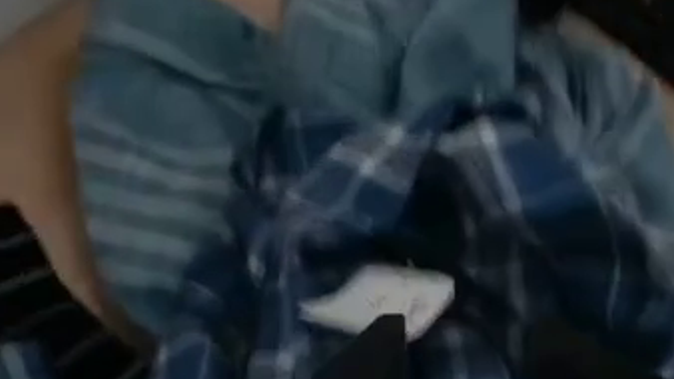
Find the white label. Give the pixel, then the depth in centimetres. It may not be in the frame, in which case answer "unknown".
x=375, y=294, 21.7 centimeters
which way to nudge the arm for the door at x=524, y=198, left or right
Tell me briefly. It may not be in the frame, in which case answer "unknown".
unknown
